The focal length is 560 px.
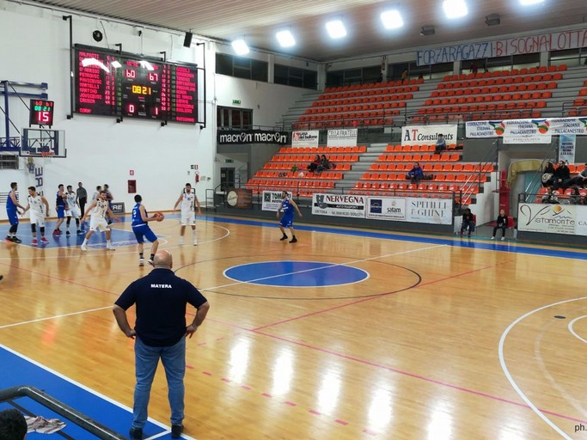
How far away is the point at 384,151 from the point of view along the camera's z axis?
2723 centimetres

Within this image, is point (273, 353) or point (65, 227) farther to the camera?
point (65, 227)

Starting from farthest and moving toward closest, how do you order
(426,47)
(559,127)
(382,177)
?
(426,47) → (382,177) → (559,127)

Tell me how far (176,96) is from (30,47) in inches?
279

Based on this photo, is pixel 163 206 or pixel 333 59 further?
pixel 333 59

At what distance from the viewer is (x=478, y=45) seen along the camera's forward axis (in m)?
29.2

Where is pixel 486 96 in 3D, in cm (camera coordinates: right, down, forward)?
(942, -604, 2758)

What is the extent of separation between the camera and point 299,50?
33638 millimetres

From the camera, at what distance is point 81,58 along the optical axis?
24.1 m

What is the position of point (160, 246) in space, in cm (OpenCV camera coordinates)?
(-400, 79, 1672)

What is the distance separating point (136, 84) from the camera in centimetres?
2602

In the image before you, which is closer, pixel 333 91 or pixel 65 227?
pixel 65 227

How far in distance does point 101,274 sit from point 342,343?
6751mm

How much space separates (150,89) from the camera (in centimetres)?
2669

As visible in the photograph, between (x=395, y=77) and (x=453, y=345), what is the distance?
29.4m

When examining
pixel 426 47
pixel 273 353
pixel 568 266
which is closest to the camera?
pixel 273 353

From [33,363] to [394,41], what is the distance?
28.4 metres

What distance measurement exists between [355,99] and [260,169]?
7.56 meters

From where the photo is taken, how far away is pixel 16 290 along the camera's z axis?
34.5 ft

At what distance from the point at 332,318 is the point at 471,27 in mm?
23160

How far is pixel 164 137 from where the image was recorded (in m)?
28.3

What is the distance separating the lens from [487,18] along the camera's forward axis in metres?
25.0

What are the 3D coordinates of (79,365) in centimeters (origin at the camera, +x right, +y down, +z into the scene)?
(-255, 174, 663)
